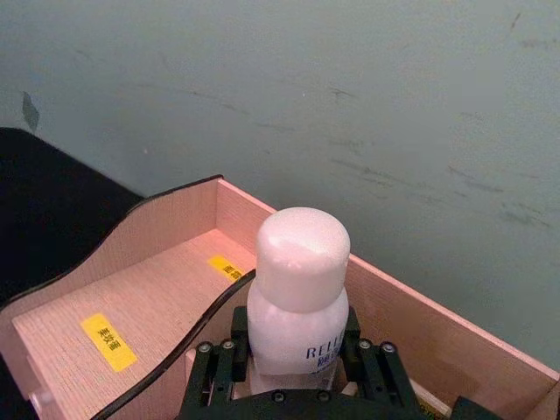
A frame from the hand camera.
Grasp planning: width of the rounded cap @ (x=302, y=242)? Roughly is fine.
3 centimeters.
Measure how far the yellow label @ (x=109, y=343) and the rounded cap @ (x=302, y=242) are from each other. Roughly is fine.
17 centimeters.
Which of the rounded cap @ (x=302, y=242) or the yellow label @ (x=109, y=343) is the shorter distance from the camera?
The rounded cap.
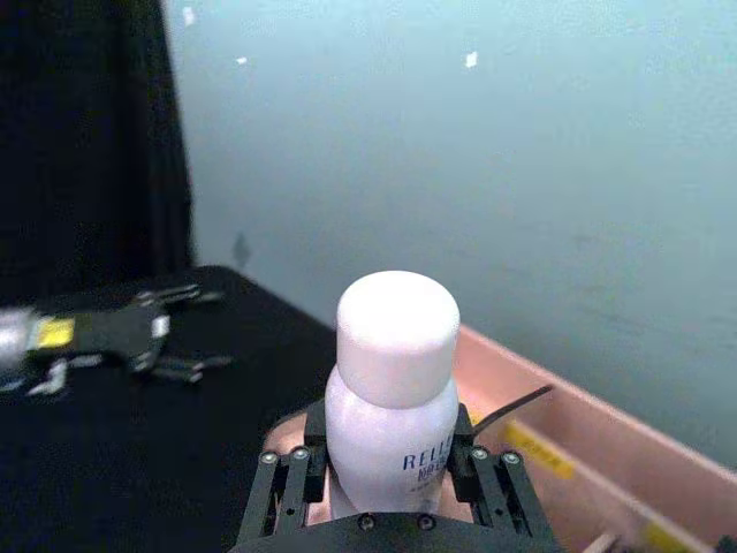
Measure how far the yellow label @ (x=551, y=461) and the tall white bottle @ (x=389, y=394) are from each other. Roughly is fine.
21 centimeters.
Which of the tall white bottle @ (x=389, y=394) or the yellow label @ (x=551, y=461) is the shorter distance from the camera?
The tall white bottle.
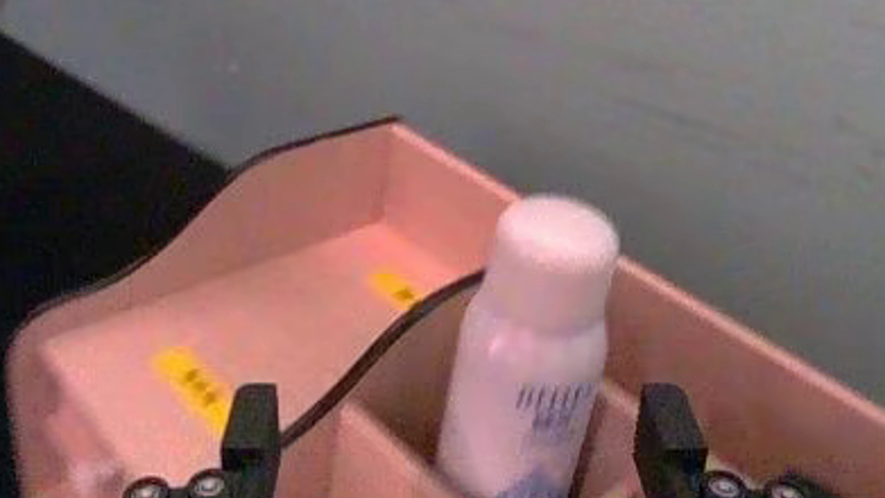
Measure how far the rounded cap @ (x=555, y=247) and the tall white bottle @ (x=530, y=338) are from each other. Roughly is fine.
3 centimeters.
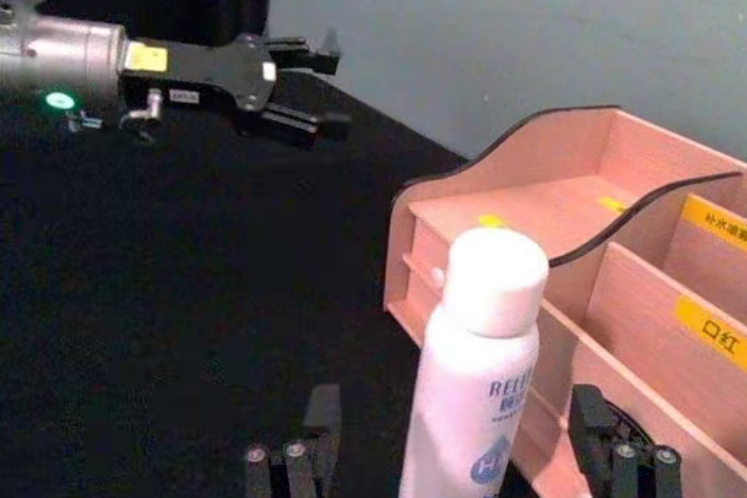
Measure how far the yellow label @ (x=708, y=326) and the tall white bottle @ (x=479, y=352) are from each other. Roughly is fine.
13 centimeters.
